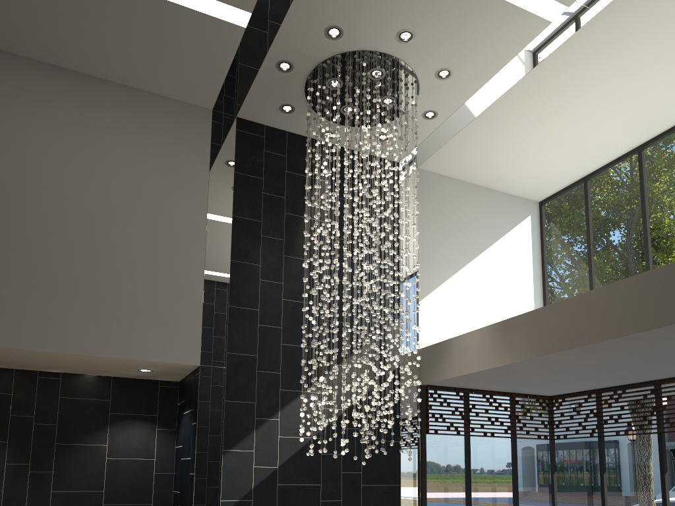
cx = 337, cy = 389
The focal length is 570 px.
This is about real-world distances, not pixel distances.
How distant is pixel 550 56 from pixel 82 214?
519cm

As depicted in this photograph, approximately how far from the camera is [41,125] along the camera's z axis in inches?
236

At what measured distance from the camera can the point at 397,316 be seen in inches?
300

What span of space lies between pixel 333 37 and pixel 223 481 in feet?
15.6

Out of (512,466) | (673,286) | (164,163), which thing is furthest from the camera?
(512,466)

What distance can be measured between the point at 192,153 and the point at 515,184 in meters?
4.77

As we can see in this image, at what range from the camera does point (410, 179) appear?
316 inches

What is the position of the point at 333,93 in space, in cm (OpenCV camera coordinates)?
(-4, -339, 652)

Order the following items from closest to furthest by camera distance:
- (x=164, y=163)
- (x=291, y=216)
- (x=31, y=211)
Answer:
(x=31, y=211) < (x=164, y=163) < (x=291, y=216)

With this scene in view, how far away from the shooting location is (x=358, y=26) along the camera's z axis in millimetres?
5542

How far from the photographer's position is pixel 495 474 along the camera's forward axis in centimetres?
799

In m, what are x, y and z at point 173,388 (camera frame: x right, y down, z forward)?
(-2.17, -0.01, 7.50)

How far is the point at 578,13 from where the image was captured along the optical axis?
5362mm

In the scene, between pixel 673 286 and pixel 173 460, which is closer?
pixel 673 286

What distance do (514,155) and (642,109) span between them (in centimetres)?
157

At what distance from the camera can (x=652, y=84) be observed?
631 cm

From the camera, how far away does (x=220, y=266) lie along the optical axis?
6.64 metres

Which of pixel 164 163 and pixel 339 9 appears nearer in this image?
pixel 339 9

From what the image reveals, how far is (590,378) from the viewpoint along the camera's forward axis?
6927 mm

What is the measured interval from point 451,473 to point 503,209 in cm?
416

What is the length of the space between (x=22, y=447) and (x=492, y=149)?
703 centimetres

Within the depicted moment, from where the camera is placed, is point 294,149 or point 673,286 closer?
point 673,286

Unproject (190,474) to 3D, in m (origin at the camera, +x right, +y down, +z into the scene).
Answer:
(-1.65, 0.96, 6.39)
